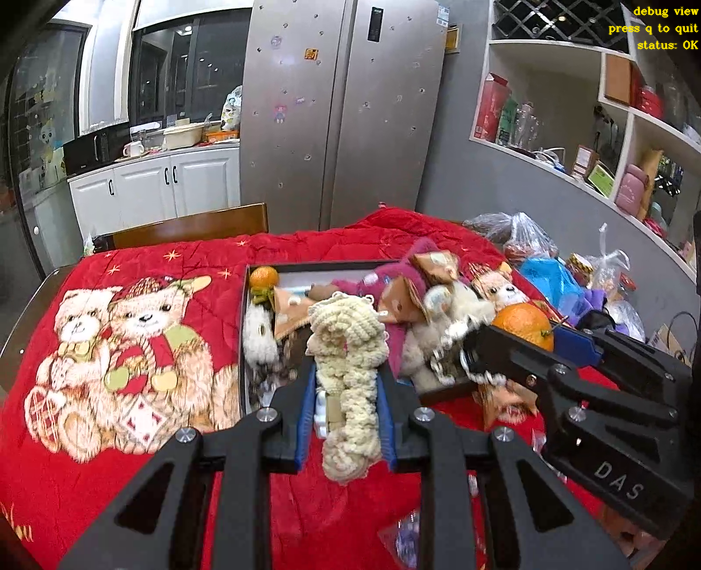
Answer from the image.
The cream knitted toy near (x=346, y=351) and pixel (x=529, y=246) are 62.4cm apart.
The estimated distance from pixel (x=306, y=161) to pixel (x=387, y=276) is 101.3cm.
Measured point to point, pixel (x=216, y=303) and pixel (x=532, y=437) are 42.1cm apart.
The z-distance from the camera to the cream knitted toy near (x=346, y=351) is 10.2cm.
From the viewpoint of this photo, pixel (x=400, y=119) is 104.3cm away.
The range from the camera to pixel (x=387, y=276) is 28.6cm.
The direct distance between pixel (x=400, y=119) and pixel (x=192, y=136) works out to 121.7cm.
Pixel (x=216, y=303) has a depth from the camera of 32.8cm.
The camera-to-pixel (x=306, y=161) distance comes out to 109.6cm.
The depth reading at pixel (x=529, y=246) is 52.5cm.
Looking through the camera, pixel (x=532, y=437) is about 21.2cm away.
